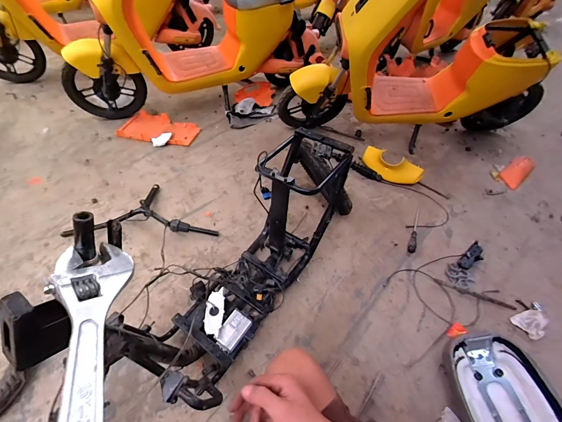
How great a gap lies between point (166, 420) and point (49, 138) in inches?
59.08

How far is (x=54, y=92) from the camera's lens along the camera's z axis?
5.823 ft

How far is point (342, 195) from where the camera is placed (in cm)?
100.7

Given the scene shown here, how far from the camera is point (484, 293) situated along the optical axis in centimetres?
105.7

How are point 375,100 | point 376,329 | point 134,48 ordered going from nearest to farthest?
point 376,329 < point 134,48 < point 375,100

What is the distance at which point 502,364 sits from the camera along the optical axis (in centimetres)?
83.1

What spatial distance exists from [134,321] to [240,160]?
88.4 cm

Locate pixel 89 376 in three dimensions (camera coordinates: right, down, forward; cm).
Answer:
(-18.8, 16.2, 27.7)

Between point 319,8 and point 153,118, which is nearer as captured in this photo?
point 153,118

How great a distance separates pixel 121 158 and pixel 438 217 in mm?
1582

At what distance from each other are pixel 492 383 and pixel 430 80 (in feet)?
4.561

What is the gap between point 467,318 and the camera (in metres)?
0.996

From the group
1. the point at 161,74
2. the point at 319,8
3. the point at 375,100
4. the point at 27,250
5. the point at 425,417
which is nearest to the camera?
the point at 425,417

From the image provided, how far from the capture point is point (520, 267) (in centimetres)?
113.2

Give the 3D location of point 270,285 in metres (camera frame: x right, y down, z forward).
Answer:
(-0.035, 0.245, 0.931)

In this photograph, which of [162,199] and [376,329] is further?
[162,199]

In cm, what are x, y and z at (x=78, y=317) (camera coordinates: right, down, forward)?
(-22.7, 11.9, 31.7)

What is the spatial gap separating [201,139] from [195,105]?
1.134 feet

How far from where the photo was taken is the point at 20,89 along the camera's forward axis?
5.871ft

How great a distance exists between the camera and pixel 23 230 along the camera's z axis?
111.7 centimetres

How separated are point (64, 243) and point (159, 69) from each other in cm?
92.7

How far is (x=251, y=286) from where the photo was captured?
95.4cm

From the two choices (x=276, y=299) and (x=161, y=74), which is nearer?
(x=276, y=299)
